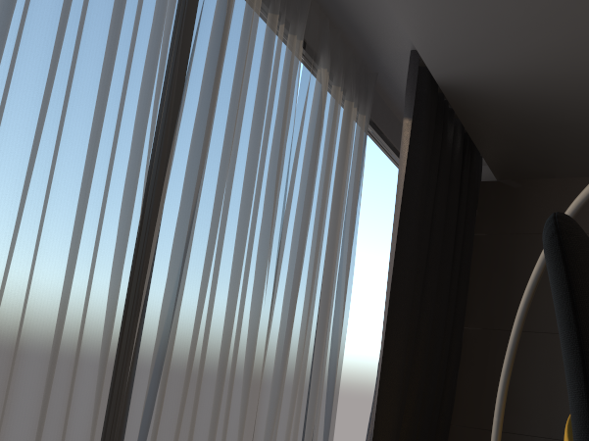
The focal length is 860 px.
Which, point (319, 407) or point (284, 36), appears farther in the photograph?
point (319, 407)

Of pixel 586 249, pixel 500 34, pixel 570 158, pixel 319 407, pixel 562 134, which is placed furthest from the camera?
pixel 570 158

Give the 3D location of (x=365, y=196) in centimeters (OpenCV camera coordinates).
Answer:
(45, -15, 541)

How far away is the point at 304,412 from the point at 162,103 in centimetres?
204

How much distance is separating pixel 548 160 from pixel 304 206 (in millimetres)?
2250

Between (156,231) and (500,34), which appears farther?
(500,34)

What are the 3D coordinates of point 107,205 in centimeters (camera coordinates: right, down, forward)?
(-60, -5, 280)

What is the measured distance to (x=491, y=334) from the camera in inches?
240

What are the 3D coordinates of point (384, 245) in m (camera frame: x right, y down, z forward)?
(0.61, 0.17, 5.85)

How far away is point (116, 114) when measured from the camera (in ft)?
9.09

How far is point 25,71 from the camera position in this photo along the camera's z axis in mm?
2410

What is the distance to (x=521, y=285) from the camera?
6.05 metres

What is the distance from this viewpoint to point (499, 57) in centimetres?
418

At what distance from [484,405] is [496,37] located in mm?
2988

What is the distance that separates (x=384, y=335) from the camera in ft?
14.2

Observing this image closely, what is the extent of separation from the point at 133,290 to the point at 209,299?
0.54 m

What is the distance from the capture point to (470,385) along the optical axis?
6.10 metres

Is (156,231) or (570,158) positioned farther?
(570,158)

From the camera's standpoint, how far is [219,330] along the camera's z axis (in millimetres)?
3512

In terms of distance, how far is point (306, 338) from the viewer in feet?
14.4

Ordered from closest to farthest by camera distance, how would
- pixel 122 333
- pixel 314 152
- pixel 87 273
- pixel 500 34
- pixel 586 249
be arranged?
pixel 586 249, pixel 87 273, pixel 122 333, pixel 500 34, pixel 314 152

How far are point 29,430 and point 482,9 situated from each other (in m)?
2.51

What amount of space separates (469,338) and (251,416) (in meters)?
2.77
